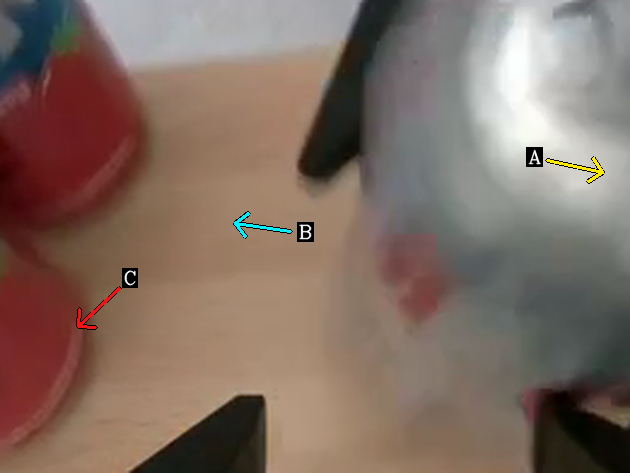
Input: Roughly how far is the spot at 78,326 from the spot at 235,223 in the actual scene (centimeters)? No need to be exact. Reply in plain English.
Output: approx 5 cm
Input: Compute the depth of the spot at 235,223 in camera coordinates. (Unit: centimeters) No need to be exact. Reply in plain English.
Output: Roughly 23 cm from the viewpoint.
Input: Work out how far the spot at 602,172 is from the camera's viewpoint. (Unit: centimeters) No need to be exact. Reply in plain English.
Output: Looks like 8 cm.
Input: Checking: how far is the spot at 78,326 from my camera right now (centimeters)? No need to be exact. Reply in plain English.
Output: About 22 cm.
